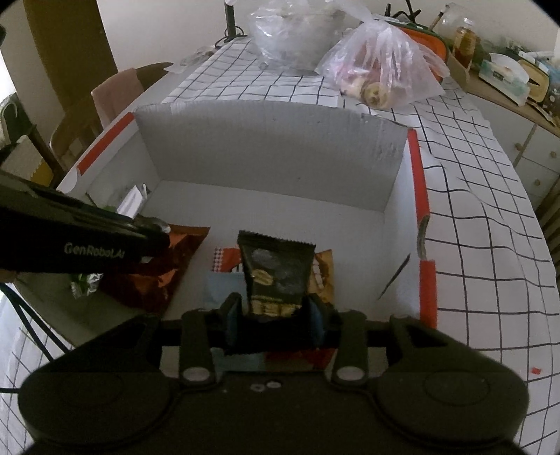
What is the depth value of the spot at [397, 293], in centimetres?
The camera is 15.3 centimetres from the spot at [397, 293].
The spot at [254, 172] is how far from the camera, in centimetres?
Close to 26.5 centimetres.
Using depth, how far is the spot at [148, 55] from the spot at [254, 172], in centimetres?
101.2 centimetres or so.
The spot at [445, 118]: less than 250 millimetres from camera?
no
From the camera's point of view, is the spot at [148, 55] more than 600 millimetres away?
yes
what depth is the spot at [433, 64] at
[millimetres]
Looks like 320 millimetres.
